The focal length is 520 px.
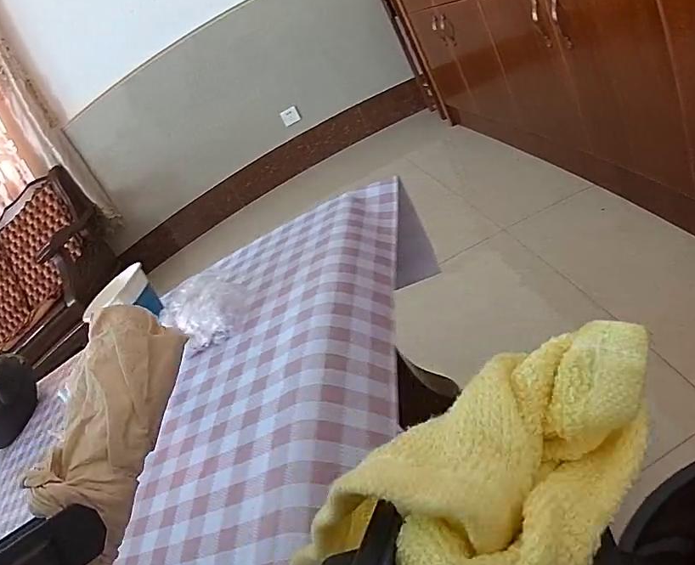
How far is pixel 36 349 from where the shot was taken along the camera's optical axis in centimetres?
218.4

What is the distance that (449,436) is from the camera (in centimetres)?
9.9

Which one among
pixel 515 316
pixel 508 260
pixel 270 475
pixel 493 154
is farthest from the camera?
pixel 493 154

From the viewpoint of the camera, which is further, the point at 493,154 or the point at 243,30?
the point at 243,30

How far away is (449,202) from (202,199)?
164.4 centimetres

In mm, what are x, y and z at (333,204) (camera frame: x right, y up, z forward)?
(-17, 83, 556)

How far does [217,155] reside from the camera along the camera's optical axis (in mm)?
2705

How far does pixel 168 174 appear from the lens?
270.1cm

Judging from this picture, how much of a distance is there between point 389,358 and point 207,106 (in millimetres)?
2560

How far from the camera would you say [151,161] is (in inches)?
104.40

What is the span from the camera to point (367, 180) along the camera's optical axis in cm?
214.9

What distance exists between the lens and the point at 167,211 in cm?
278.8

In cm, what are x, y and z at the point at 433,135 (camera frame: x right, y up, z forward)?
(35.5, 66.2, 225.5)

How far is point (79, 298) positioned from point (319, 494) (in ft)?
7.457

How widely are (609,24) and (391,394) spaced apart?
88.3cm

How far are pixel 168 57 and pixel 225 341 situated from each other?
2.491 meters

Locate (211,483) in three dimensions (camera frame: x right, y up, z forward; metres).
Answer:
(-0.085, -0.112, 0.287)

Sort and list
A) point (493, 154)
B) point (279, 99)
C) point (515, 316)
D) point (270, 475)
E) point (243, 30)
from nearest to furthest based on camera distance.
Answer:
point (270, 475), point (515, 316), point (493, 154), point (243, 30), point (279, 99)

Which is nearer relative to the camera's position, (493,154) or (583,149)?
(583,149)

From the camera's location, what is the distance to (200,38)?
2409mm

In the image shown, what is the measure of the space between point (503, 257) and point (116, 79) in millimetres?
2281

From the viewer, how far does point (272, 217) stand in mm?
2393

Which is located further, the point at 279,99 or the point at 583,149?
the point at 279,99
